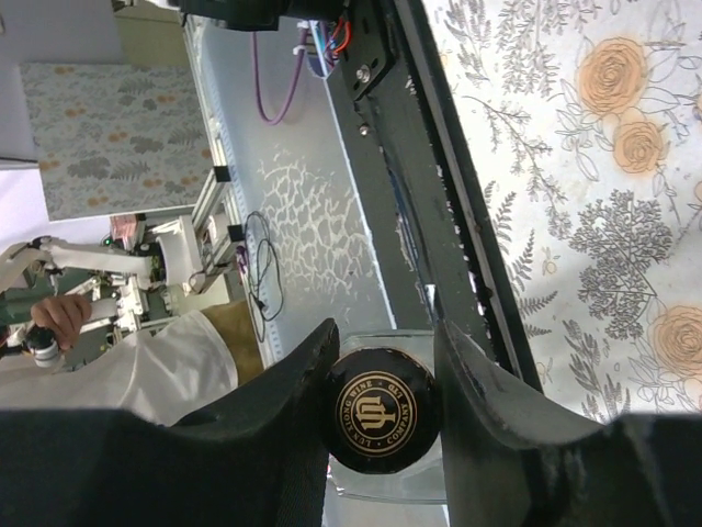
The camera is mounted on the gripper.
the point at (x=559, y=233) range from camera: 29.0 cm
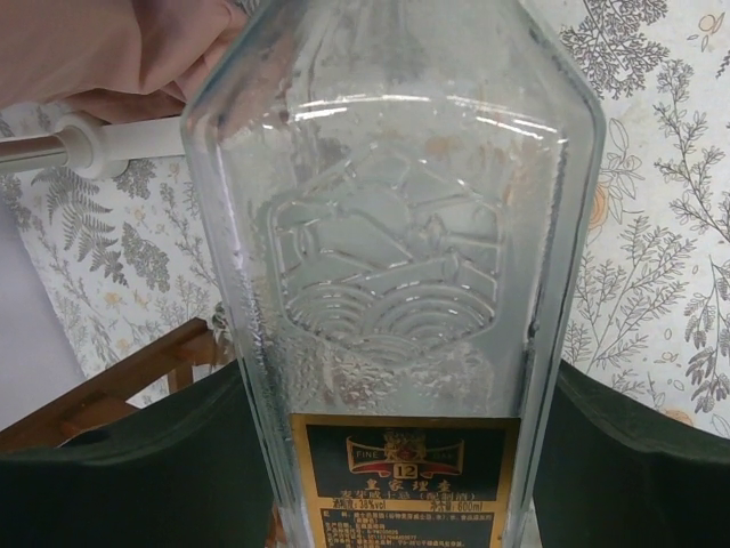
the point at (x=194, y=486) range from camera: 7.9 cm
